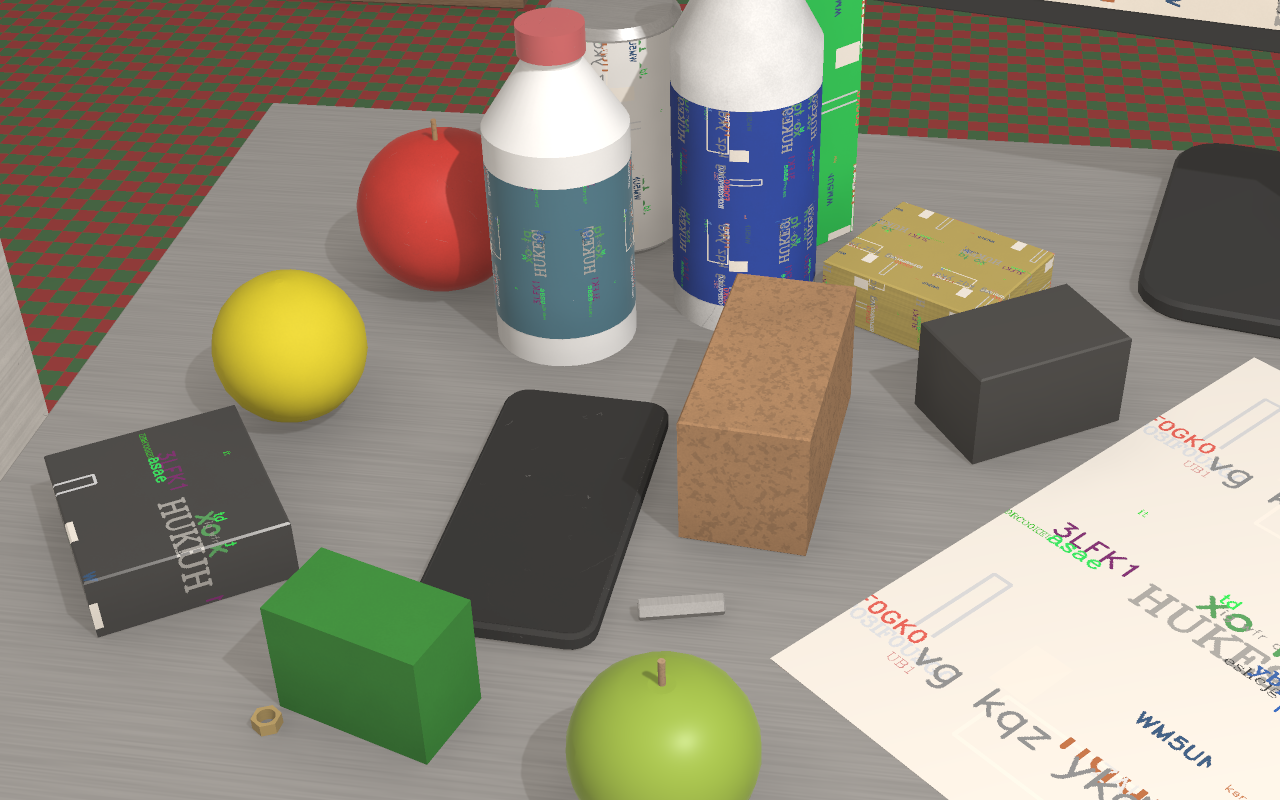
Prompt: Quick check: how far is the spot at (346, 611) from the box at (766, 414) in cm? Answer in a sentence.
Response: A string stretched from the spot at (346, 611) to the box at (766, 414) would measure 17.8 centimeters.

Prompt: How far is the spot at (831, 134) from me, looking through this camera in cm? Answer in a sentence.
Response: The depth of the spot at (831, 134) is 86.0 centimeters.

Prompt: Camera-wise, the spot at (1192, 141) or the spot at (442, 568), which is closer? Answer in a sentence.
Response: Weighing the spot at (1192, 141) against the spot at (442, 568) for camera distance, the nearer is the spot at (442, 568).

